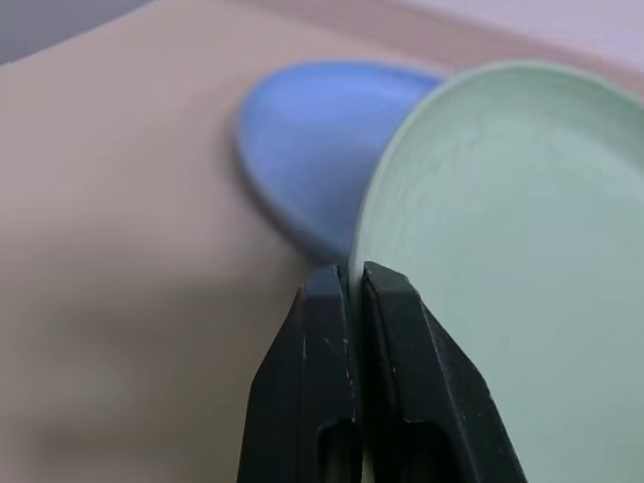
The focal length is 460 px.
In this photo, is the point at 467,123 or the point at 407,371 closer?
the point at 407,371

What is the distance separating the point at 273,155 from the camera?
21.1 cm

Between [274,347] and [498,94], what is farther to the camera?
[498,94]

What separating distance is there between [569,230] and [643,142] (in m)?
0.05

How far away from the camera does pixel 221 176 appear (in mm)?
200

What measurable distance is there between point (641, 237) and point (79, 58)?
0.927 feet

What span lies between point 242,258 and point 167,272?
27 millimetres

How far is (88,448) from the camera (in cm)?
11.1

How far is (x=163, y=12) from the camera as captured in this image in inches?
12.58

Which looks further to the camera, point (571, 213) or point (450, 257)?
point (571, 213)

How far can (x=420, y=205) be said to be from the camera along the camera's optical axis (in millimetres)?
131

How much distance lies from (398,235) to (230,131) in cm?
13.6

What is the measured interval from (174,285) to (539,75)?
14.1 cm

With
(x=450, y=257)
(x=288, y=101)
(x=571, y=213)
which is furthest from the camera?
(x=288, y=101)

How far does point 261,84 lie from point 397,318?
196 millimetres

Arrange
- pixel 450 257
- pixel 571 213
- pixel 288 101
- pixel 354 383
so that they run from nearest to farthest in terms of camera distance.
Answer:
pixel 354 383
pixel 450 257
pixel 571 213
pixel 288 101

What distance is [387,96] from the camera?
0.922 ft

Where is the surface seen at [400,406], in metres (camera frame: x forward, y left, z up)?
(0.063, -0.011, -0.022)

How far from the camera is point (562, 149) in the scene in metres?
0.17

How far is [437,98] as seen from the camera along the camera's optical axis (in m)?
0.13

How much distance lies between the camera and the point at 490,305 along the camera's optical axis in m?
0.13

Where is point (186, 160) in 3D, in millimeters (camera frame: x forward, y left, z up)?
(203, 61, 37)

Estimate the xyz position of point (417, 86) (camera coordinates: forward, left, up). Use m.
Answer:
(0.293, -0.061, 0.099)
